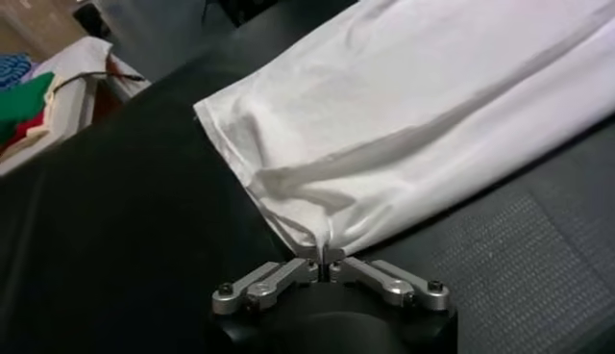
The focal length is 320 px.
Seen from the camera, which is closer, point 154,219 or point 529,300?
point 529,300

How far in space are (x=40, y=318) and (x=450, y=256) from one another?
392 millimetres

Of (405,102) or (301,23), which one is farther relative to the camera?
(301,23)

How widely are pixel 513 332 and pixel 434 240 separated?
6.7 centimetres

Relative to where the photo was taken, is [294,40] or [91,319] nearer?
[91,319]

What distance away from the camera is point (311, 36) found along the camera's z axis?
39.0 cm

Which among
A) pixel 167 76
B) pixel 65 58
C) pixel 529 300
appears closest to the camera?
pixel 529 300

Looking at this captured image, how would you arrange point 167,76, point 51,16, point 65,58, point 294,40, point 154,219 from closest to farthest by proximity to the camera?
point 154,219, point 294,40, point 167,76, point 65,58, point 51,16

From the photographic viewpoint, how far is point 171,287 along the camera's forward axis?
0.918ft

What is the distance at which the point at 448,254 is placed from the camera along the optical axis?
0.209m

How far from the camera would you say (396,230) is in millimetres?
245

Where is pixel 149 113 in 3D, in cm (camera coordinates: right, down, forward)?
(-24.1, -9.7, 47.8)

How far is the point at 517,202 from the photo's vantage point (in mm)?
212

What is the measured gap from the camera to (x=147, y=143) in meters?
0.432

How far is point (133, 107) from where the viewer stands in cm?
51.1

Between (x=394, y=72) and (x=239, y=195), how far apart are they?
0.191 metres

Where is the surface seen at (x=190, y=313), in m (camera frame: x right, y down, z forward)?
(-0.096, 0.111, 0.258)

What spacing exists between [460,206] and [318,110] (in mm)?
154

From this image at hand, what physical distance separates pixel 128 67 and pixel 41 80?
36.3cm

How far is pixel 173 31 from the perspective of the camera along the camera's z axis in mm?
3152

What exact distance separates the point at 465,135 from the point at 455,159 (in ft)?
0.079

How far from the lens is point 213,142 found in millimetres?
340

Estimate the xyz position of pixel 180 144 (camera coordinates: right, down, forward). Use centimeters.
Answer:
(-16.2, -4.2, 40.1)
